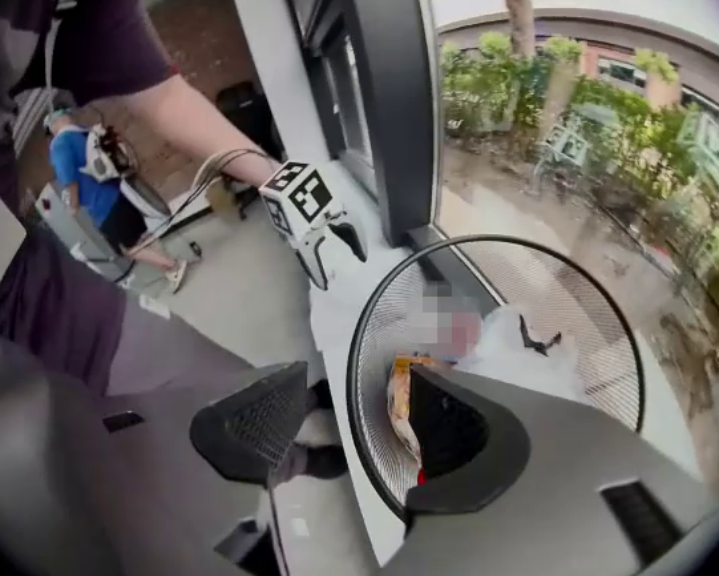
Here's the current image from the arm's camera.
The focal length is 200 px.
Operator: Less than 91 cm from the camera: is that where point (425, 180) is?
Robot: yes
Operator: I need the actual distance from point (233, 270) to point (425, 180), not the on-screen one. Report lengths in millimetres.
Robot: around 1328 mm
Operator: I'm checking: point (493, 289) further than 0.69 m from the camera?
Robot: no
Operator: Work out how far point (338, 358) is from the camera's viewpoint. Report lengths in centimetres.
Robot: around 38.9 cm
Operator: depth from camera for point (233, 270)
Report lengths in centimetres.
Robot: around 123.6 cm
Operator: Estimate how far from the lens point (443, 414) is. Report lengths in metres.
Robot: around 0.080 m
